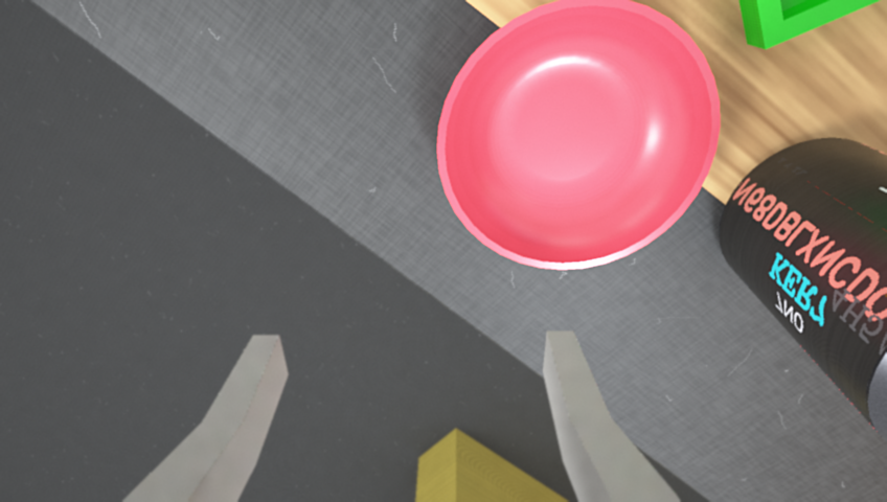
Would a 6cm advance of the TCP along its approach vector fall short of the bowl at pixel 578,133? (yes/no)

yes

How much more must the gripper move forward for its fingers to be level with the can?

4.7cm

In the wrist cam, what up/down offset separates the end effector's pointing axis from the bowl?

2.3cm up

What would it take, sideways and vertically, for the arm to point at the can?

13.4cm to the right / 0.1cm up

Which is nearer to the fingertips of the gripper, the spot at pixel 873,450 or the spot at pixel 412,258?

the spot at pixel 412,258

Along the approach axis only, how far from the fingertips to the spot at pixel 519,279?

11.6cm

